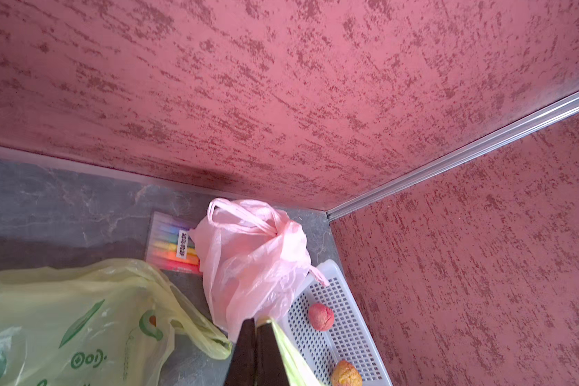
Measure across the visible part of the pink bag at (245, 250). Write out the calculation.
Actual size ~ 22.6 cm
Opposite edges: (220, 198), (278, 318)
Size in the image = sqrt((278 - 220)**2 + (318 - 198)**2) = 133 px
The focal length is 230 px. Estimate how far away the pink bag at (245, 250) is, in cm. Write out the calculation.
Distance = focal length * actual size / size in the image = 230 * 22.6 / 133 = 39.1 cm
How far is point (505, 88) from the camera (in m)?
0.453
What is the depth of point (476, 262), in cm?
64.4
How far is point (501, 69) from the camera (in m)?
0.398
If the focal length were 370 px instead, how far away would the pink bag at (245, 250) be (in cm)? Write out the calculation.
Distance = focal length * actual size / size in the image = 370 * 22.6 / 133 = 62.9 cm
